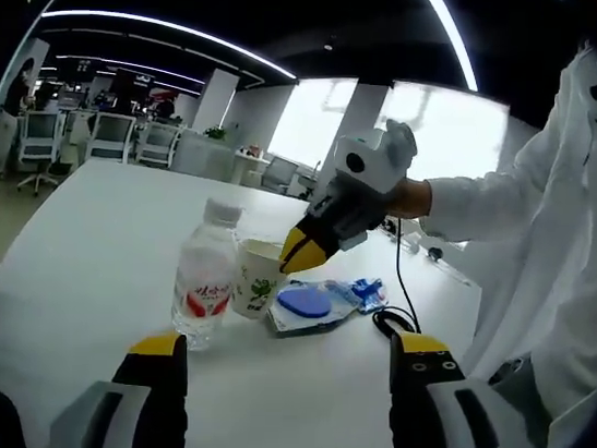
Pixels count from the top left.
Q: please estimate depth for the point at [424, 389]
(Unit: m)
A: 0.056 meters.
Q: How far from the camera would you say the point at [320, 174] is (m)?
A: 3.574 meters.
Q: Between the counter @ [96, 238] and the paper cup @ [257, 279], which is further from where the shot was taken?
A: The counter.
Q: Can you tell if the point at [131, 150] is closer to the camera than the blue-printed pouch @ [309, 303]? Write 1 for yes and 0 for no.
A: 0
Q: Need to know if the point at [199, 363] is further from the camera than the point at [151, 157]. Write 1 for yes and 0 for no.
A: 0
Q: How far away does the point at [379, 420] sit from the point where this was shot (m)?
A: 0.200 meters.
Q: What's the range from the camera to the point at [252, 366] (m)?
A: 0.233 meters.
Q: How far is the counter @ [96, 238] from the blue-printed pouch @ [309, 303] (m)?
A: 0.415 meters.
